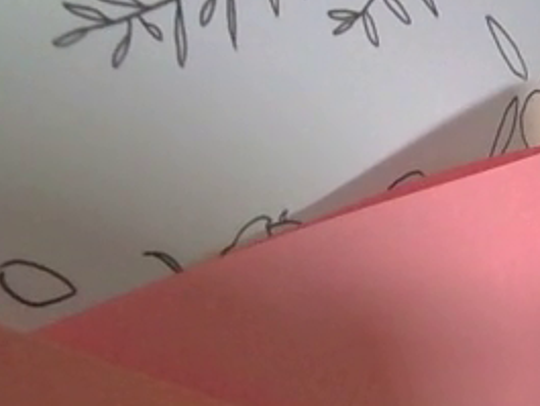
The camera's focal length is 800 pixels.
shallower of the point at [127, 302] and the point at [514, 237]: The point at [127, 302].
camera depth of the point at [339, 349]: 8.3 cm.
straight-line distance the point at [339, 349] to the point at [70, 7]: 4.1 cm.
